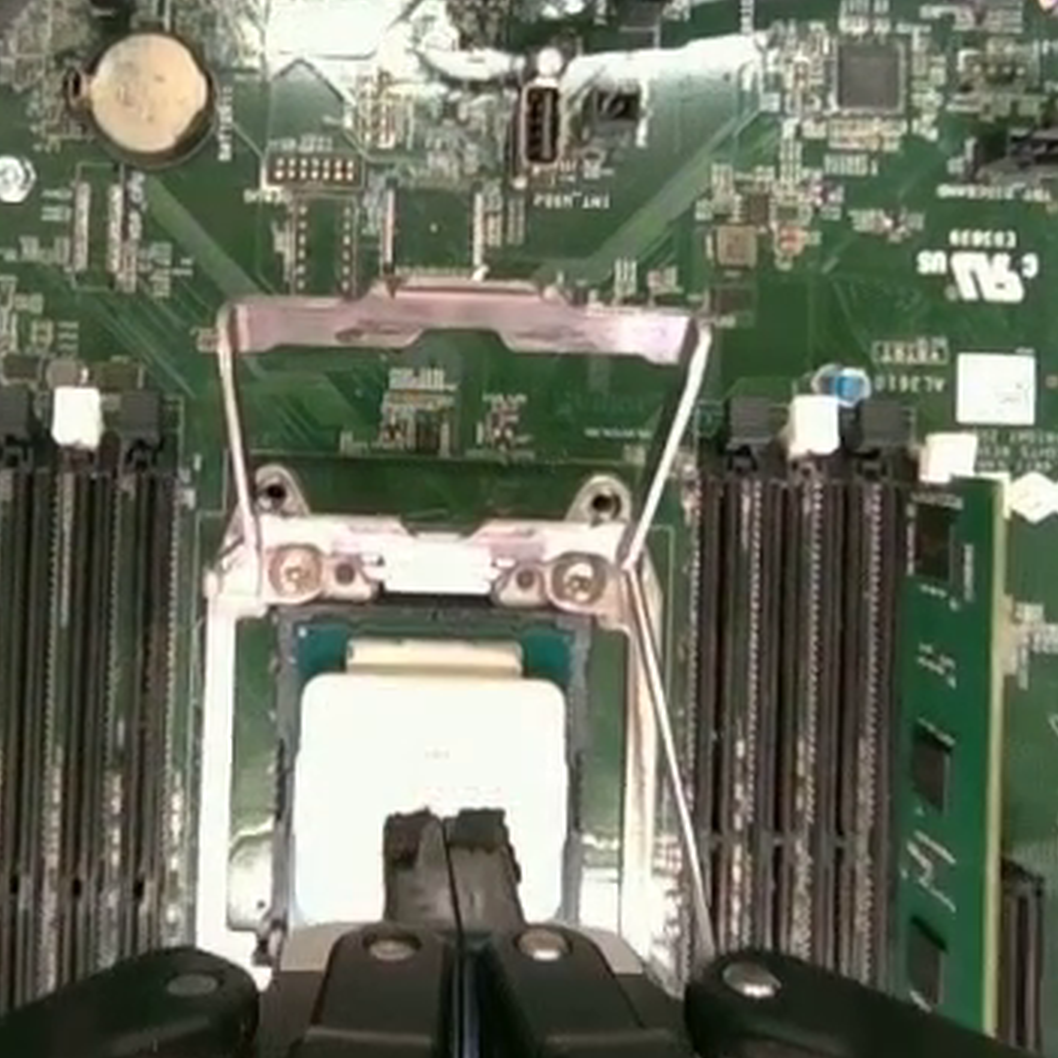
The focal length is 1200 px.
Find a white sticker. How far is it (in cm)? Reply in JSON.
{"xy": [990, 381], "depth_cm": 20.2}
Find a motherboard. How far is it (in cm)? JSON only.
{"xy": [733, 444], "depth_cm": 18.5}
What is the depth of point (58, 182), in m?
0.204
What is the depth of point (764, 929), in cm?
19.6
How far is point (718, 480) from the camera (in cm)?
19.9
